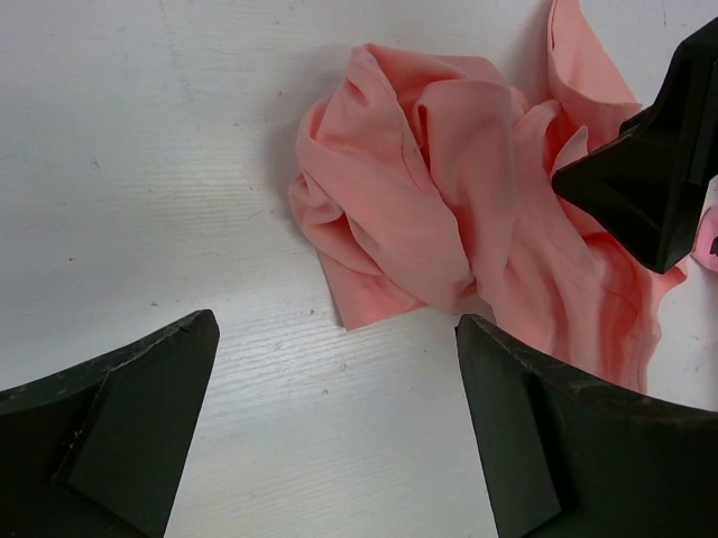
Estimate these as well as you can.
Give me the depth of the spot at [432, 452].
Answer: 33.6 cm
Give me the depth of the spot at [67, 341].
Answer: 23.1 cm
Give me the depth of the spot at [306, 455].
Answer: 29.2 cm
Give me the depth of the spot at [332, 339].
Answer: 29.5 cm
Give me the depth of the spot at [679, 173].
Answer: 16.1 cm
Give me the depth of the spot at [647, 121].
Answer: 16.6 cm
